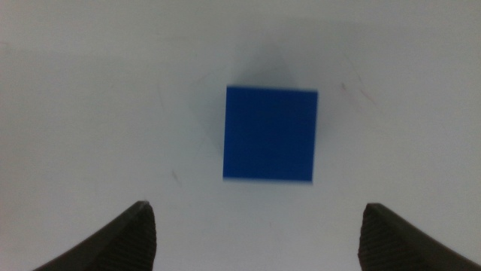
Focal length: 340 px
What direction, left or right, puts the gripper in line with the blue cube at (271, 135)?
Right.
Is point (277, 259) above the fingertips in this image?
No.
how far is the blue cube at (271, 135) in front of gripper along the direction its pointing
Approx. 7.5 cm.
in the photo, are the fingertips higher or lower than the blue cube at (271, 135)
Lower.
